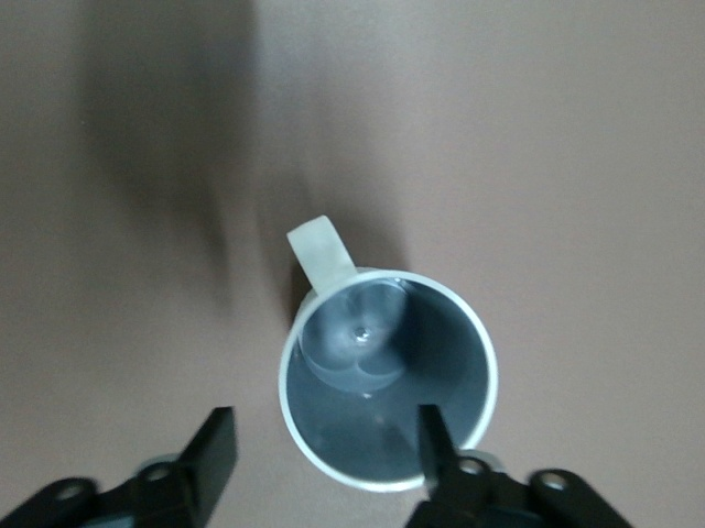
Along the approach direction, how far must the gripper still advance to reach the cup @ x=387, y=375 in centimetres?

7.1 centimetres.

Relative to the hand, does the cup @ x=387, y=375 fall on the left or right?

Right.

